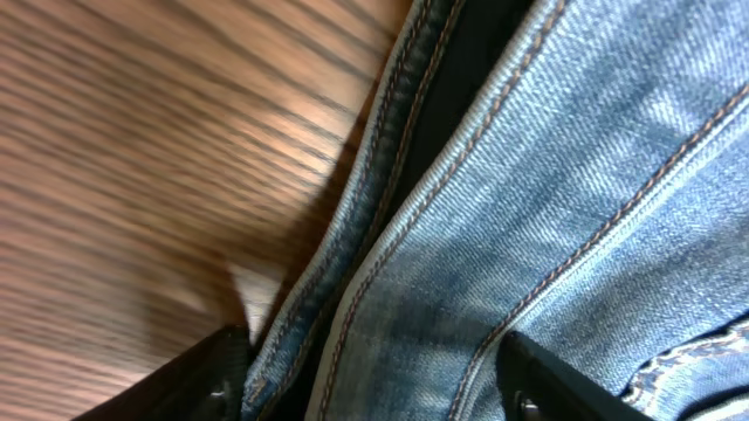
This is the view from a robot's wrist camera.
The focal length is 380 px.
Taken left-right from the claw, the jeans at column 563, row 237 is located 1.7 in to the right.
